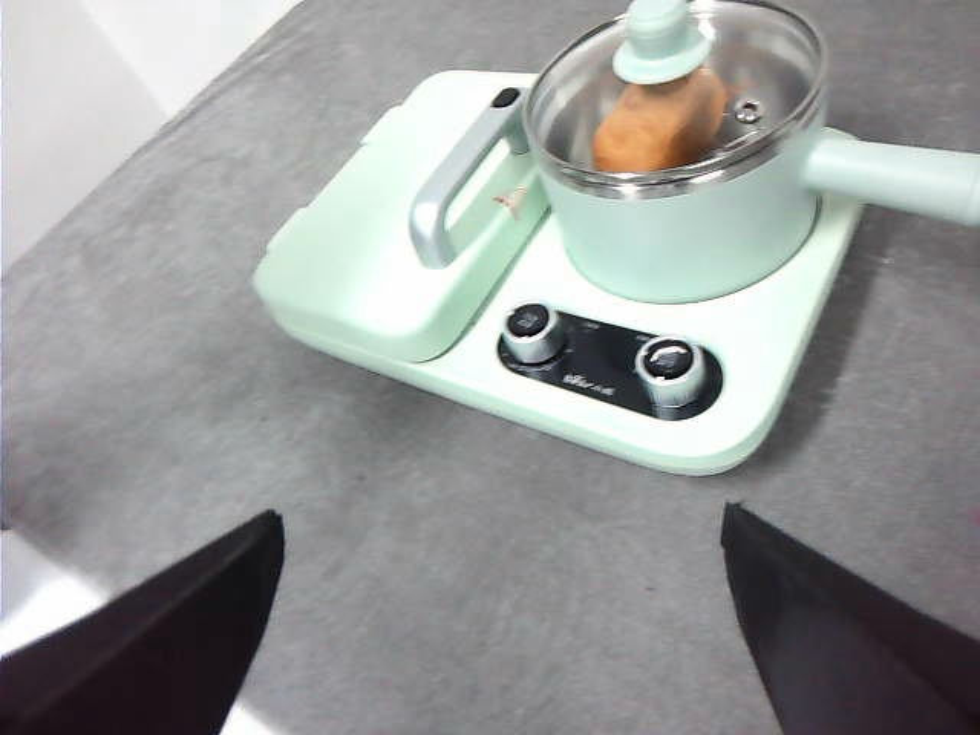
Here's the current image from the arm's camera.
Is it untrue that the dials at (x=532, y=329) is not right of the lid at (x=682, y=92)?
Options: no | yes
no
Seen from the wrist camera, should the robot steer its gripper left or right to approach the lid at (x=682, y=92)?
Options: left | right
right
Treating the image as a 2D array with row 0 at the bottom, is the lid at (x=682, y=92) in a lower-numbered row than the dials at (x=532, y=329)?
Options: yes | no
no
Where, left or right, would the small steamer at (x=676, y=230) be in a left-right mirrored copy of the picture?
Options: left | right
left
